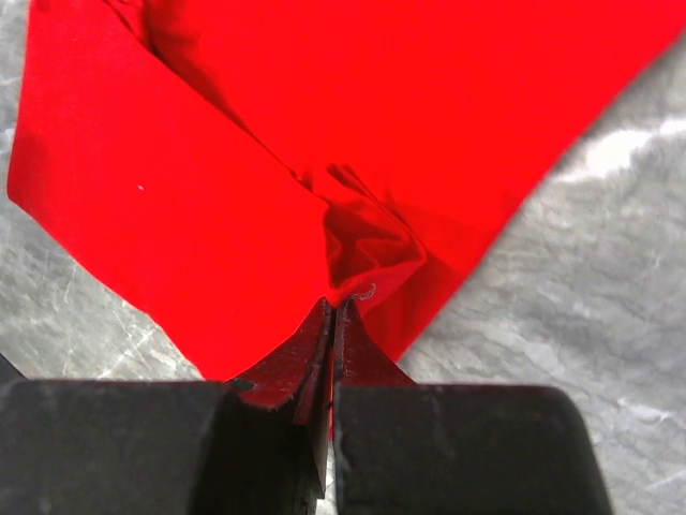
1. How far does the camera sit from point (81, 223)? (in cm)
27.2 cm
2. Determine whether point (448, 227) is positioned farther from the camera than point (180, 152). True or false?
False
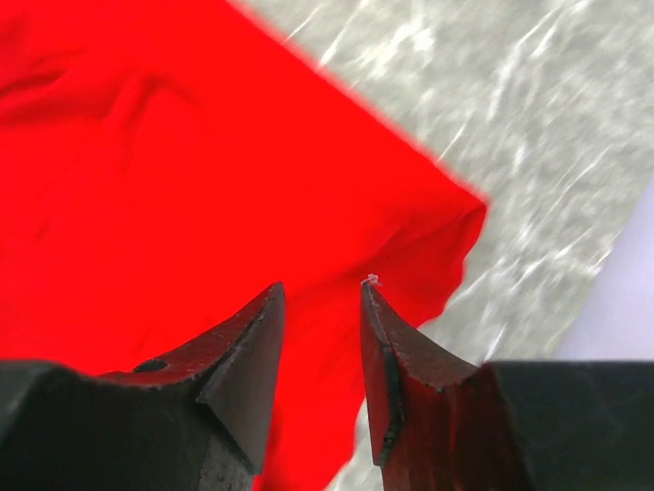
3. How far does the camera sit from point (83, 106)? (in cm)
19.4 cm
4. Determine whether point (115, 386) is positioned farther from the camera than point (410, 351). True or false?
False
